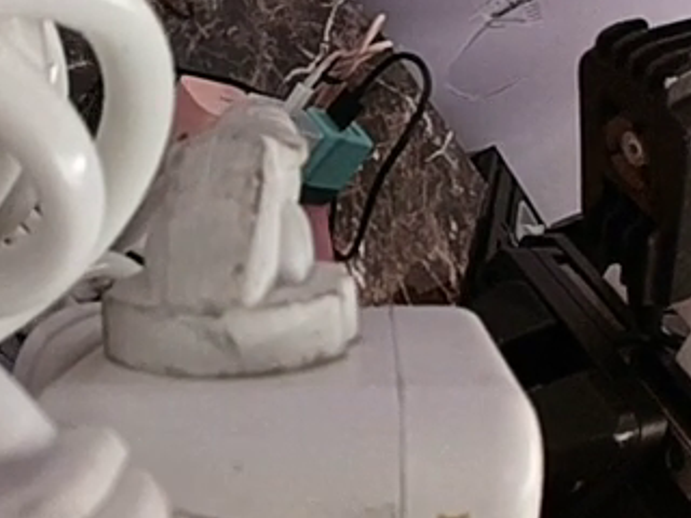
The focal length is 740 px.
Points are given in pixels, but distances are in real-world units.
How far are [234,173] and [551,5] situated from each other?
0.691 metres

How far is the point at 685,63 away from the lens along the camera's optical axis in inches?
4.66

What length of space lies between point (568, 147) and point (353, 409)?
756mm

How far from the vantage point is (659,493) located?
16.0 cm

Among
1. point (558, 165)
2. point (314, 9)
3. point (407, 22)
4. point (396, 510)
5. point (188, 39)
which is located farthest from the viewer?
point (558, 165)

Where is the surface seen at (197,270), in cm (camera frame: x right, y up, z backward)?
(-1.7, -0.1, -8.3)

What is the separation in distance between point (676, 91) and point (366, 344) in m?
0.074

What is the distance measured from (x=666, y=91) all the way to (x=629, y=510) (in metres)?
0.100

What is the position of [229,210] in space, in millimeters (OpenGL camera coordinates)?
(-13, 6, -84)

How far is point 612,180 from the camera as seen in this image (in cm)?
14.7

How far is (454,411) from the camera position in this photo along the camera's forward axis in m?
0.079

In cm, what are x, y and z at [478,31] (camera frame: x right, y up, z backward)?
(13.8, 23.0, -72.7)

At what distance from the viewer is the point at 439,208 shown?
0.627m

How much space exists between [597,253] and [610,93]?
4.1 cm

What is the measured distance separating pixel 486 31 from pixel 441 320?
0.684 metres

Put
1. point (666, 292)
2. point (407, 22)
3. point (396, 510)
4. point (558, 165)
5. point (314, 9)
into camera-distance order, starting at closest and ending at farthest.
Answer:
1. point (396, 510)
2. point (666, 292)
3. point (314, 9)
4. point (407, 22)
5. point (558, 165)

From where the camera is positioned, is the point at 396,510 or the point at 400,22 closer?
the point at 396,510

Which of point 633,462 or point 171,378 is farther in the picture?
point 633,462

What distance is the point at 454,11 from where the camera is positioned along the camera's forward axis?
719 mm

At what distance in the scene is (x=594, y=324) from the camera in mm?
179

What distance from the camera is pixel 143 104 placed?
8.2cm

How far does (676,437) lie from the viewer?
0.158 metres
